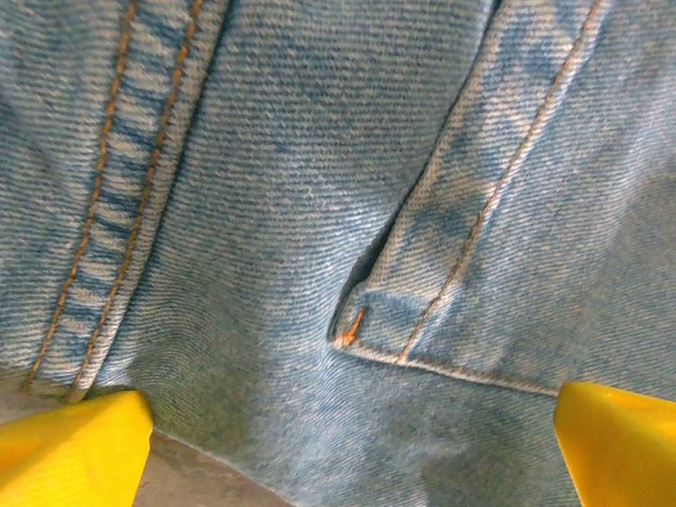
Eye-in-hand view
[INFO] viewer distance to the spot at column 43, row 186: 7.6 centimetres
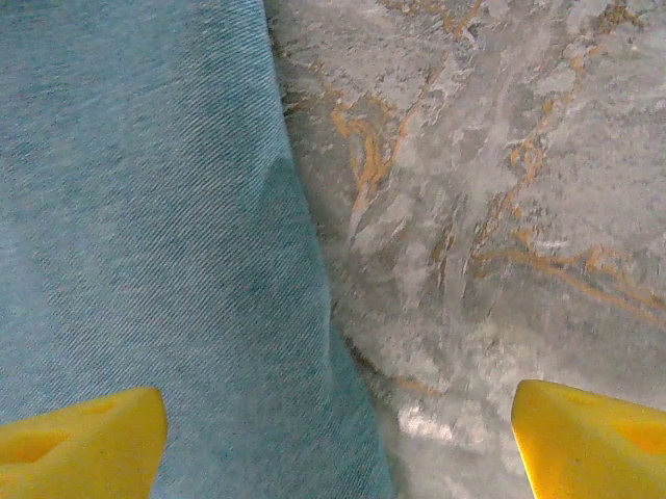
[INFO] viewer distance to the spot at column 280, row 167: 12.8 centimetres
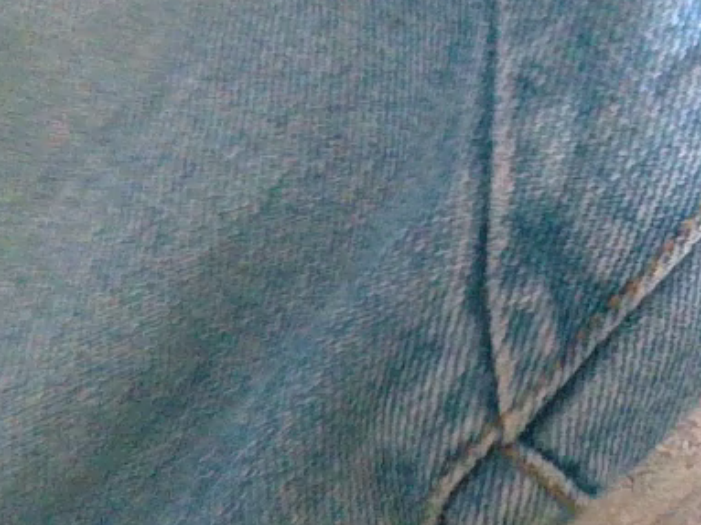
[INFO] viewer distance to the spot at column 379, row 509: 9.1 centimetres
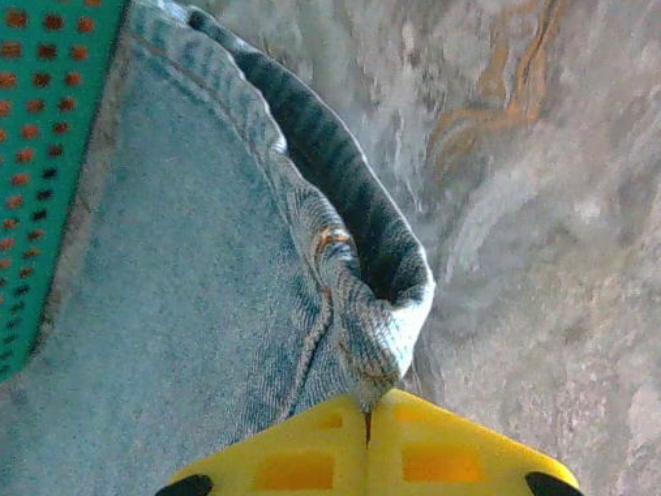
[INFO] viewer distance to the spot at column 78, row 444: 27.5 centimetres
